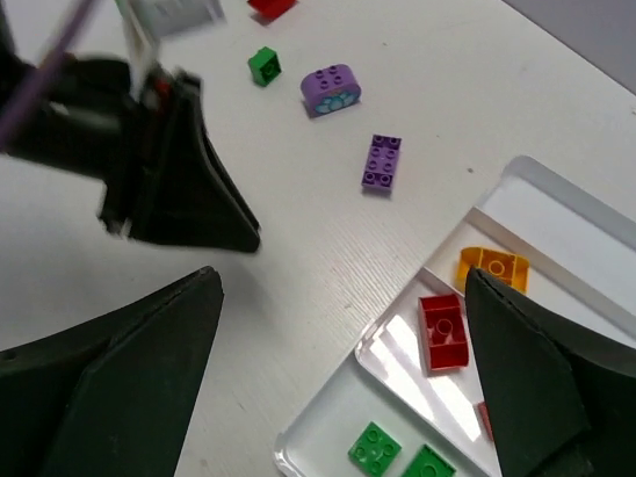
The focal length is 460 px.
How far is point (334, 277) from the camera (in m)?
0.45
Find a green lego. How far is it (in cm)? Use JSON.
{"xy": [265, 67], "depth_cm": 53.5}
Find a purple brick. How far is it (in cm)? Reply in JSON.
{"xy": [330, 88], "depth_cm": 49.7}
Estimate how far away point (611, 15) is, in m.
0.49
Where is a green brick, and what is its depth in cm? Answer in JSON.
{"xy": [374, 453], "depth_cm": 36.2}
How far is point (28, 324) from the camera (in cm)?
43.8
